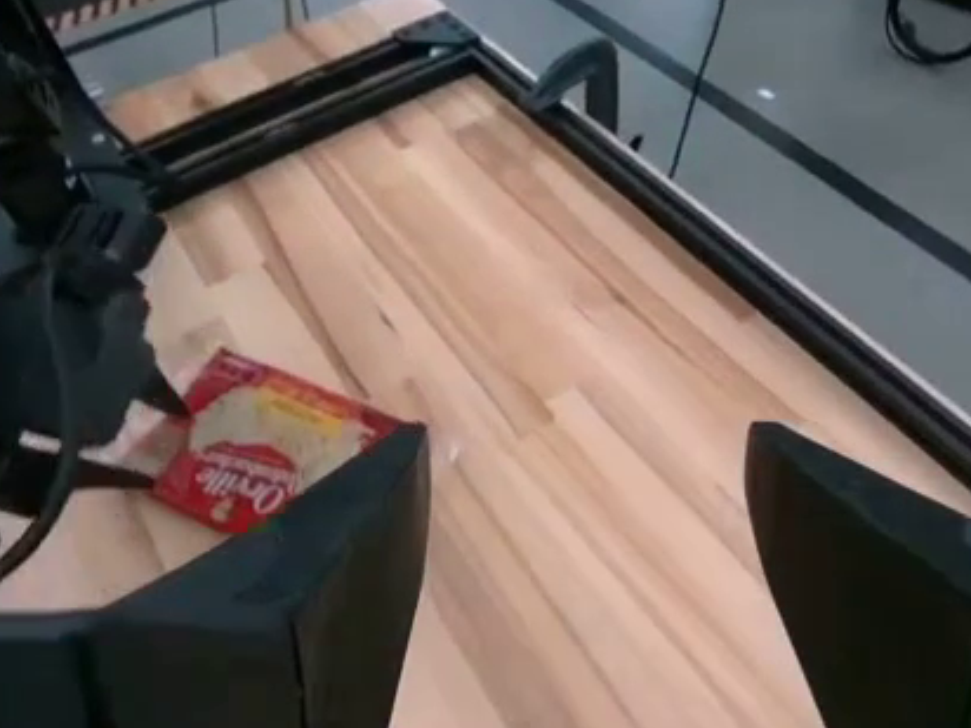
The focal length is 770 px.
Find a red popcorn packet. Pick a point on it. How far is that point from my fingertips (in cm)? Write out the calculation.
Where the fingertips would meet: at (597, 451), depth ≈ 10.9 cm
Red popcorn packet: at (272, 432), depth ≈ 46.7 cm
Forward = object depth - fingertip depth = 46.7 - 10.9 = 35.8 cm
Right of the fingertips ≈ -16.4 cm
Down from the fingertips ≈ 4.9 cm
Distance = √(forward² + right² + down²) = √(35.8² + (-16.4)² + 4.9²) = 39.7 cm
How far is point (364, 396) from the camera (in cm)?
48.9
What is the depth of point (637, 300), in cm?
52.7
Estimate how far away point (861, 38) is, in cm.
223.4
